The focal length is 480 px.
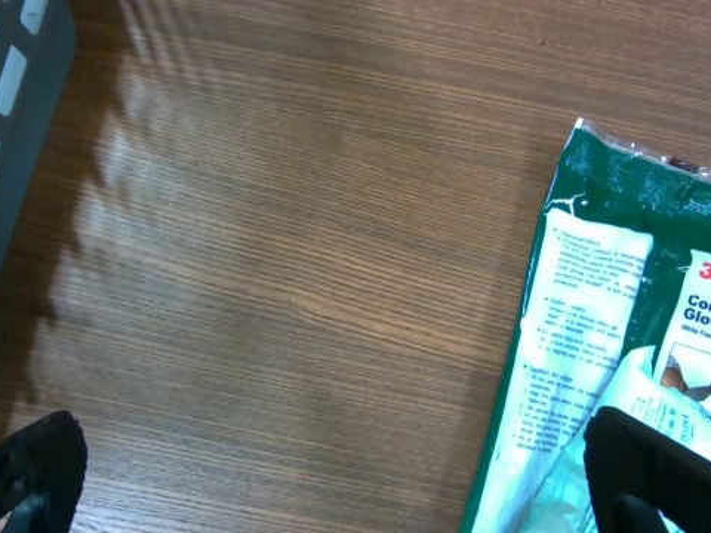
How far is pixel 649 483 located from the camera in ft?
0.247

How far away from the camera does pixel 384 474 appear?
0.770ft

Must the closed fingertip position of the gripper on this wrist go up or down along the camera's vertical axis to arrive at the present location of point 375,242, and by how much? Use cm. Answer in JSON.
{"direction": "up", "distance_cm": 4.6}

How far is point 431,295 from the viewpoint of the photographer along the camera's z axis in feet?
0.797

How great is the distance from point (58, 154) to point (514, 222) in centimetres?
23.5

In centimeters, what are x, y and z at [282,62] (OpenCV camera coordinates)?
(-3.8, -10.6, 24.8)

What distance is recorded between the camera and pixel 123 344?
232 millimetres

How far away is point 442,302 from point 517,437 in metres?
0.071

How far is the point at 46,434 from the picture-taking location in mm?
79

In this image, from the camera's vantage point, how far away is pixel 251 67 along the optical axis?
0.811ft

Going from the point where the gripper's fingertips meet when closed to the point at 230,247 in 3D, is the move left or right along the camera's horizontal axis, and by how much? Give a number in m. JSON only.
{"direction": "left", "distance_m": 0.058}

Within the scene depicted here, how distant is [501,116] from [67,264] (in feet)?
0.766

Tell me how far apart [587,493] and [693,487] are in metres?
0.174

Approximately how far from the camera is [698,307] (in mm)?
236

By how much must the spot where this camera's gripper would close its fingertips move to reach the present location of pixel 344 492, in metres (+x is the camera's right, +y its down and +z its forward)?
(-0.001, 0.076, 0.138)

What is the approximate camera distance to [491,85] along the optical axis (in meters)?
0.254

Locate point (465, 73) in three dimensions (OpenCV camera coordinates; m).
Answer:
(0.058, -0.101, 0.254)

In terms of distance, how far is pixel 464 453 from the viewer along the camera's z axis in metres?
0.238

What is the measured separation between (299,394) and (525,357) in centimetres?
10.9

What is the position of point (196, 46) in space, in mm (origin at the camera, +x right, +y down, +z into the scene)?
(-83, -114, 246)

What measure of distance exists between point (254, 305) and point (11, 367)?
123 mm

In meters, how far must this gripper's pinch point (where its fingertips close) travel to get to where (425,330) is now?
0.152
